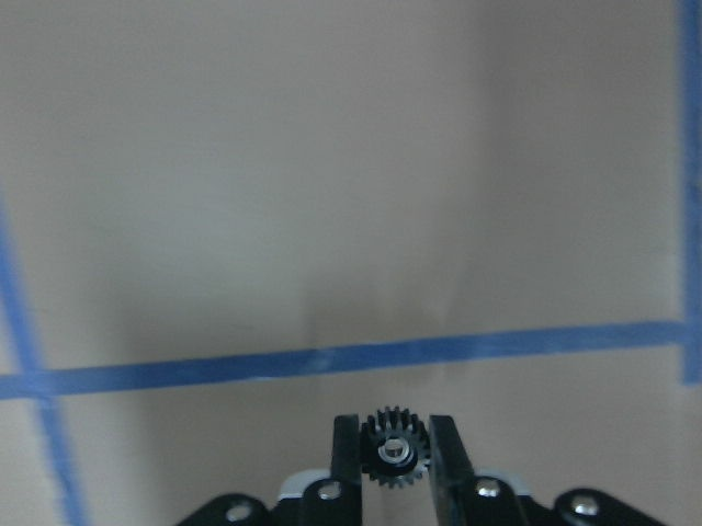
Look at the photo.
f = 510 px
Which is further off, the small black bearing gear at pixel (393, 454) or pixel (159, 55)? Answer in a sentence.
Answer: That would be pixel (159, 55).
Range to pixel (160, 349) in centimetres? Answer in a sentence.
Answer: Its depth is about 19.2 centimetres.
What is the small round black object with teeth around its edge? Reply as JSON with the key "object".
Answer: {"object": "gear"}
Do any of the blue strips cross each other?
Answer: Yes, two of the blue strips cross on the left side.
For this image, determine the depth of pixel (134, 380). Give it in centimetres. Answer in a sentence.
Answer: The camera is 19.4 centimetres from pixel (134, 380).
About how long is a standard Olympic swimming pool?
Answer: 50 metres
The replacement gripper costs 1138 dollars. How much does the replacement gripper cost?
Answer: 1138 dollars
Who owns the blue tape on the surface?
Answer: The photo doesn't show who owns the blue tape, so I can't tell.
